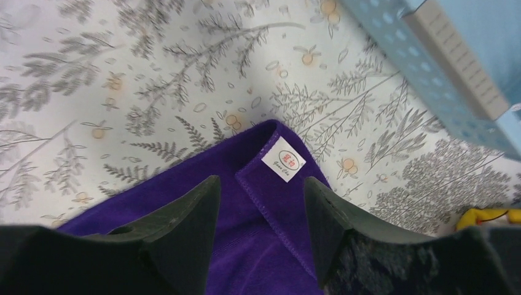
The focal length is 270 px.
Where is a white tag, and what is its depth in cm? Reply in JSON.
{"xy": [282, 159], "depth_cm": 22.1}
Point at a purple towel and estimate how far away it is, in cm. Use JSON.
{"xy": [261, 264], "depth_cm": 24.5}
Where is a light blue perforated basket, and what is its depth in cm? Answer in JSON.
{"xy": [415, 27], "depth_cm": 14.0}
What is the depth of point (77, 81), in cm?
20.0
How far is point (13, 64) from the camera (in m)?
0.194
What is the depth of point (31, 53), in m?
0.193
